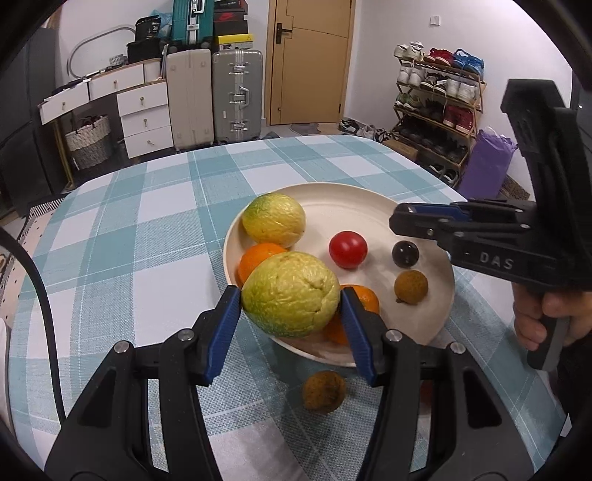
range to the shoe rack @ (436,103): 128.2 centimetres.
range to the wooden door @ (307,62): 181.5 centimetres.
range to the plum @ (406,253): 19.9 centimetres.
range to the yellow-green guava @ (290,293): 9.8 centimetres.
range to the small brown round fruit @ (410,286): 16.5 centimetres.
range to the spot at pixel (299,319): 9.7 centimetres.
